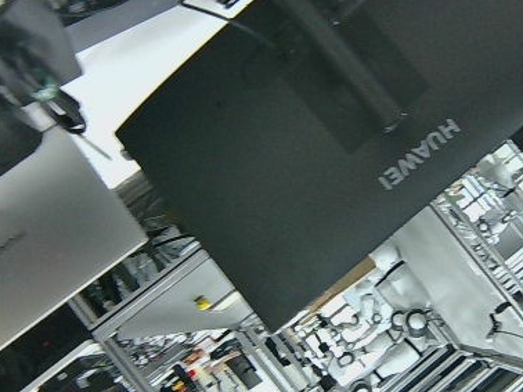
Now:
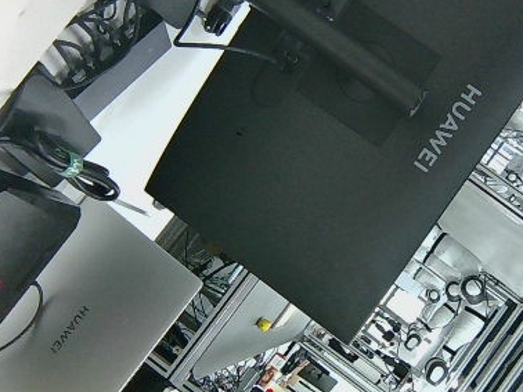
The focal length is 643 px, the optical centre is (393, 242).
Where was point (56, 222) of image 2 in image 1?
[15, 141]
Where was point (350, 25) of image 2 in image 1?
[352, 33]
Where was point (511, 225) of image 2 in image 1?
[468, 271]
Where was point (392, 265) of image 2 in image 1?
[336, 267]
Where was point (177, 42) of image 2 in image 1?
[183, 2]
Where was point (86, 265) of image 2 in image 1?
[35, 192]
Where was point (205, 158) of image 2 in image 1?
[180, 119]
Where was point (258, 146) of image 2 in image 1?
[234, 121]
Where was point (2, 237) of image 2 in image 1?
out of view
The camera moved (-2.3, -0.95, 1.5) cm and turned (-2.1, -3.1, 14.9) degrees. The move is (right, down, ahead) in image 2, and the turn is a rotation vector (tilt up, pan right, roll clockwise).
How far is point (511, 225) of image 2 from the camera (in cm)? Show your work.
Match in image 1: (468, 271)
Lens distortion: small
With the camera's turn undone = (468, 271) rotated by (2.1, 3.1, -14.9) degrees = (505, 223)
Shift in x = 505 - 511 = -6 px, too small to triangulate
Depth by eye ≈ 236.6 cm
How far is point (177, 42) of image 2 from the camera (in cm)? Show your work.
Match in image 1: (183, 2)
Lens distortion: small
With the camera's turn undone = (183, 2) rotated by (2.1, 3.1, -14.9) degrees = (161, 37)
Shift in x = 161 - 177 = -16 px
Pixels from centre = 161 - 393 = -232 px
Depth = (focal length × move right - pixels from centre × move ahead) / shift = (643 × (-2.3) - (-232) × 1.5) / (-16) = (-1478.9 - (-348)) / (-16) = -1130.9 / (-16) = 70.7 cm
